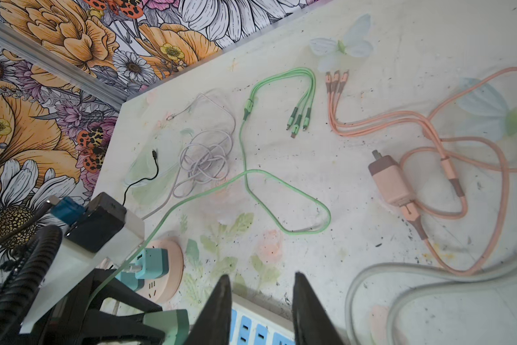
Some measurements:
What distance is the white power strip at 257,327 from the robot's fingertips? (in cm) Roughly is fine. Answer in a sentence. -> The straight-line distance between the gripper tips and the white power strip at 257,327 is 23 cm.
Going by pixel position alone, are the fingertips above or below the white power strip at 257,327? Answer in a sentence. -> In the photo, the fingertips are above the white power strip at 257,327.
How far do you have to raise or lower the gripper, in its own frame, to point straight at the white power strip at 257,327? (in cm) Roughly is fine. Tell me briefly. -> Shift 21 cm down.
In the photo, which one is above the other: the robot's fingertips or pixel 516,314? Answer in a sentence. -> In the photo, the robot's fingertips are above pixel 516,314.
